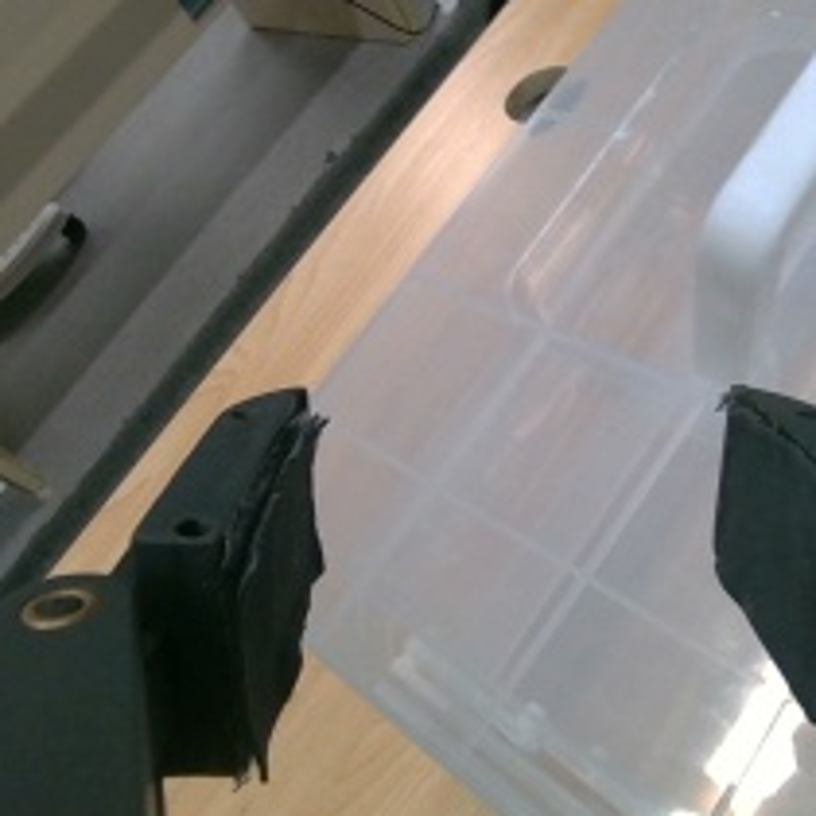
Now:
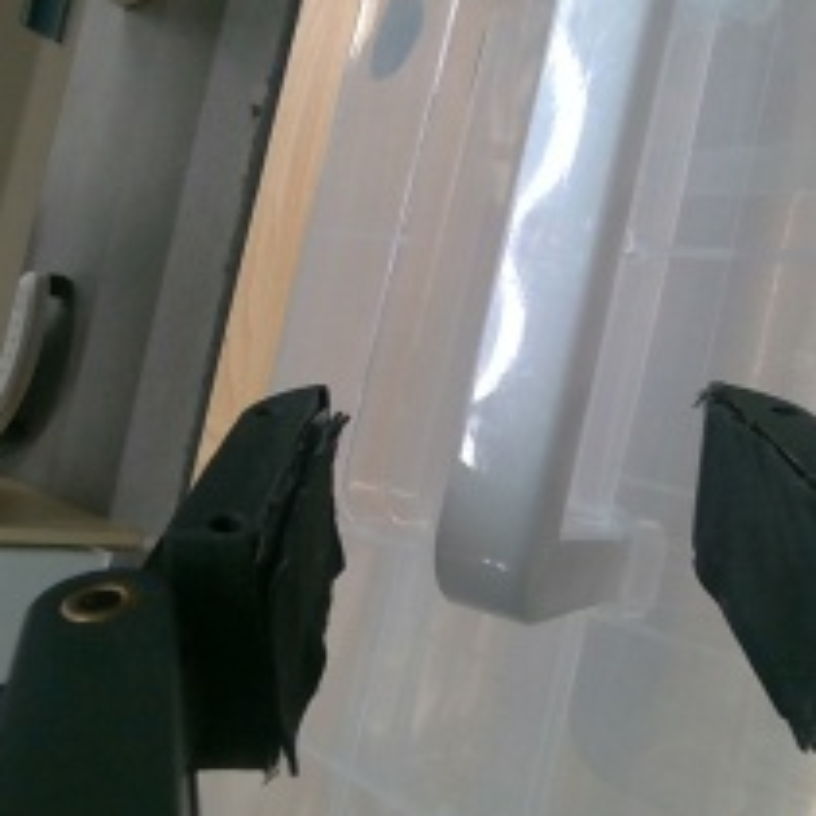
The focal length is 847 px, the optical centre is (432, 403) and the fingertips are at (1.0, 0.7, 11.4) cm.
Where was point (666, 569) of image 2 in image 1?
[669, 581]
